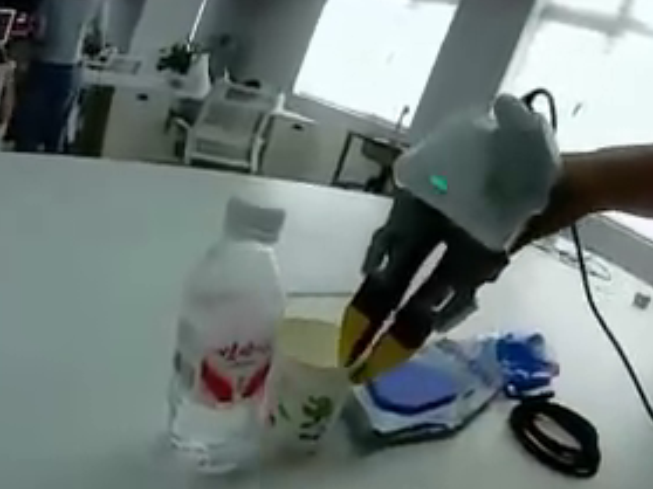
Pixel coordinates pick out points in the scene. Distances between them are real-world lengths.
The estimated distance from the spot at (94, 171) to the spot at (26, 242) is 38.4 centimeters.
The z-distance from the camera to the spot at (94, 171) is 87.1 centimeters.
Between the spot at (392, 64) and the spot at (26, 242), the one closer to the camera is the spot at (26, 242).
In the depth comparison of the spot at (630, 24) and the spot at (134, 314), the closer one is the spot at (134, 314).
In the comparison between the spot at (452, 459) and the spot at (473, 92), the closer to the camera is the spot at (452, 459).
The Euclidean distance from the spot at (392, 64) to the spot at (630, 24) measures 194.1 centimeters.
